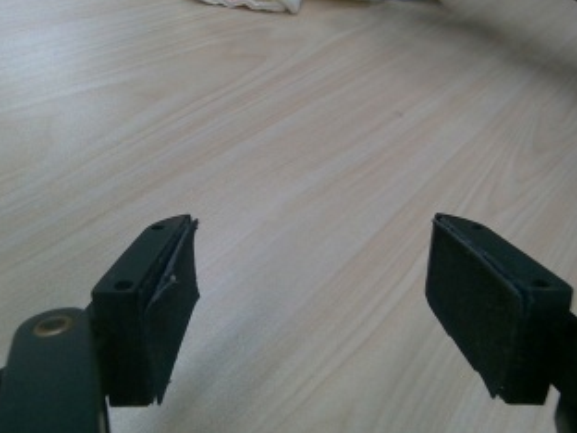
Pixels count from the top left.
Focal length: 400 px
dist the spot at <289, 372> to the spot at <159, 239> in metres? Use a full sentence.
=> The segment joining the spot at <289, 372> and the spot at <159, 239> has a length of 0.089 m.
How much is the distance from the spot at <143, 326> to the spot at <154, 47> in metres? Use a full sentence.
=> The segment joining the spot at <143, 326> and the spot at <154, 47> has a length of 0.216 m.
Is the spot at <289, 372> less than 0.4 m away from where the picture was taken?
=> Yes
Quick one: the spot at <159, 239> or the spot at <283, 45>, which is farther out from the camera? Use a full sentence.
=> Depth comparison of the spot at <283, 45> and the spot at <159, 239>: the farther is the spot at <283, 45>.
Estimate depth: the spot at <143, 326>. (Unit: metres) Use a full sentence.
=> In this image, the depth of the spot at <143, 326> is roughly 0.068 m.
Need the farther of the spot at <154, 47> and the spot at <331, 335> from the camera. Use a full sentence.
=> In terms of distance to the camera, between the spot at <154, 47> and the spot at <331, 335> the larger belongs to the spot at <154, 47>.
